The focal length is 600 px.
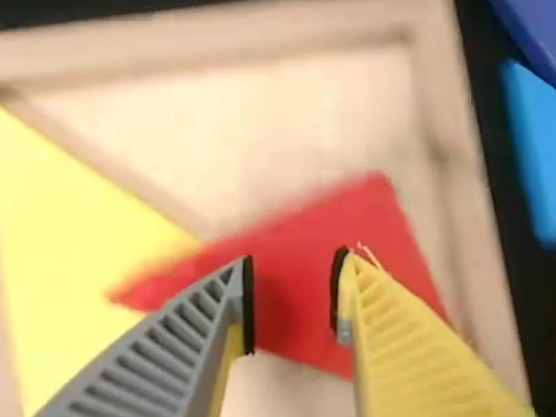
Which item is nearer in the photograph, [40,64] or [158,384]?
[158,384]

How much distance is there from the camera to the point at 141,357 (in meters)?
0.10

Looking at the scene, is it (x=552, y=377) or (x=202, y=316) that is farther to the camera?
(x=552, y=377)

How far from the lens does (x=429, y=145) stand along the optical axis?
0.15 metres

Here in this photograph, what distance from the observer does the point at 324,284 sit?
14.7cm

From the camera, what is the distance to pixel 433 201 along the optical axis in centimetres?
15.3

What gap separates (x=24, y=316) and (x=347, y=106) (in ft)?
0.29

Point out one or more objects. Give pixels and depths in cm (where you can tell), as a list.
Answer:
- yellow triangle (51, 218): 13.8 cm
- red triangle (335, 238)
- wooden tray (197, 21): 14.3 cm

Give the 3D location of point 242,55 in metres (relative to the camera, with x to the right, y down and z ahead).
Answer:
(-0.009, -0.037, 0.146)

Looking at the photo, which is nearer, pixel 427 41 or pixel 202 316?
pixel 202 316

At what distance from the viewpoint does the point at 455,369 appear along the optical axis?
95 millimetres

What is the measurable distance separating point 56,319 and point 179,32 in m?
0.07

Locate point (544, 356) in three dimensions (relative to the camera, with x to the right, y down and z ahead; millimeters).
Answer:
(69, 38, 158)

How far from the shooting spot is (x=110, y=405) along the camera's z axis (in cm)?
8.7

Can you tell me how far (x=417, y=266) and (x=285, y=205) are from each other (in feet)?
0.12

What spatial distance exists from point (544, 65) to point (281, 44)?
70 mm

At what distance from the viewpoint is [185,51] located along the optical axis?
14.3 centimetres

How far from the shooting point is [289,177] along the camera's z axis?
149 mm
